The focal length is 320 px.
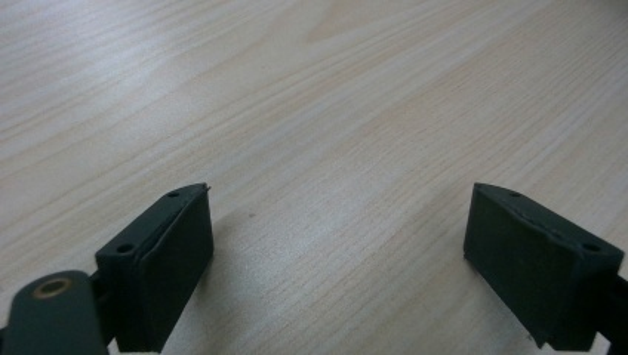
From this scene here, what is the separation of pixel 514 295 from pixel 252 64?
0.130 m

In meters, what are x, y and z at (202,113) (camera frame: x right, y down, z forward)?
(-0.046, -0.027, 0.132)

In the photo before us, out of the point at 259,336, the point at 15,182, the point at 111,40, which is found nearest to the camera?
the point at 259,336

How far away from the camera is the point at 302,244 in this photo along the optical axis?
0.107m

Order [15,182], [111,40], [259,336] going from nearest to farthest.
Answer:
[259,336] < [15,182] < [111,40]

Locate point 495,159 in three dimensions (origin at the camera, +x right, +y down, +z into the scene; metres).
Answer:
(0.070, -0.007, 0.124)

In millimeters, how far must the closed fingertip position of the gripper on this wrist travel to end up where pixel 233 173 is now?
41

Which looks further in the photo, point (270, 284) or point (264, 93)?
point (264, 93)

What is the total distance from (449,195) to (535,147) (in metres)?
0.044

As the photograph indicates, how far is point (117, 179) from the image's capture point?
11.7 centimetres

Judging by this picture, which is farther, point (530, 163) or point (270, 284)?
point (530, 163)

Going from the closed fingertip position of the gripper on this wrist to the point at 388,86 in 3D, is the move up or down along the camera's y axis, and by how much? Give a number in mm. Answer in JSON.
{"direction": "up", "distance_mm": 48}

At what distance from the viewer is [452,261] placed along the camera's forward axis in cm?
10.5

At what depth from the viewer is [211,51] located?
14.9cm

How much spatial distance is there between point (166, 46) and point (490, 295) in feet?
0.546

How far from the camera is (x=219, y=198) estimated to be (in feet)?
0.375

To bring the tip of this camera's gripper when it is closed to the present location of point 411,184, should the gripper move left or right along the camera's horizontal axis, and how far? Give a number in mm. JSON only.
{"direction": "right", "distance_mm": 26}

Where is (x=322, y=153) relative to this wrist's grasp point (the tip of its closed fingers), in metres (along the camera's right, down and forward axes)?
(-0.007, -0.017, 0.010)

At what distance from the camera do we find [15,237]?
0.106 m

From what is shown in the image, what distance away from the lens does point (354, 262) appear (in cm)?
10.4

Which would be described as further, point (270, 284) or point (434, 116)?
point (434, 116)

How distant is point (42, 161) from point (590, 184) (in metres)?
0.205

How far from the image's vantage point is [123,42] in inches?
5.93

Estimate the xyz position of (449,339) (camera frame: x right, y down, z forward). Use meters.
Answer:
(0.040, 0.048, 0.094)

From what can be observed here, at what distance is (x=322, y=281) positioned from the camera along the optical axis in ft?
0.333

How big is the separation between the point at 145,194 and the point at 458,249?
0.110 metres

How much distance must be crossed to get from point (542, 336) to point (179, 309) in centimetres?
7.9
